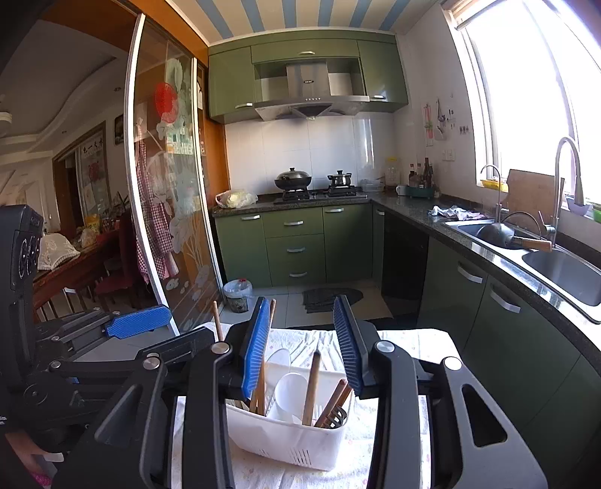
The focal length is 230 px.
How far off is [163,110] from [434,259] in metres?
1.658

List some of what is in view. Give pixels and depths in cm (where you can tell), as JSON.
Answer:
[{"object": "gas hob", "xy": [319, 194], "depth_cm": 196.7}, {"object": "glass sliding door", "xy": [169, 181]}, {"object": "steel range hood", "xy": [310, 98], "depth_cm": 155.6}, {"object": "dark stone counter", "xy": [421, 216], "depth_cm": 103.2}]

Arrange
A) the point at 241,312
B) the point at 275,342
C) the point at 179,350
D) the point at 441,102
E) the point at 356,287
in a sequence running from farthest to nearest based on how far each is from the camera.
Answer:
the point at 356,287 > the point at 241,312 > the point at 441,102 > the point at 275,342 > the point at 179,350

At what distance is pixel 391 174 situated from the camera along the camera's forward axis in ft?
6.882

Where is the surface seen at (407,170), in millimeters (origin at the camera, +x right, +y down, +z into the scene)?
(1043, -743, 1962)

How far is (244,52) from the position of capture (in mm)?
1456

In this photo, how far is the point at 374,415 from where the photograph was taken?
264 millimetres

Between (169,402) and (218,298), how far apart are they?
1.897 meters

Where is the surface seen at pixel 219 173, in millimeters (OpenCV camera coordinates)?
(-742, -703, 2011)

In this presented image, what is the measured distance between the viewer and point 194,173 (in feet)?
5.004

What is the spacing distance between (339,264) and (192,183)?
133.2 centimetres

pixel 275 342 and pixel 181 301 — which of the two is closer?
pixel 275 342

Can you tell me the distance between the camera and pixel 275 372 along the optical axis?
0.659ft

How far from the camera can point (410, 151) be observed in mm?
1834

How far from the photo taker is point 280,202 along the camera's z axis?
6.142 ft

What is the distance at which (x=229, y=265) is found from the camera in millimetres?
1937

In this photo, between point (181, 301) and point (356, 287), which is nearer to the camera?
point (181, 301)

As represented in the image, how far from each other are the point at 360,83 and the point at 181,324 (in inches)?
91.98
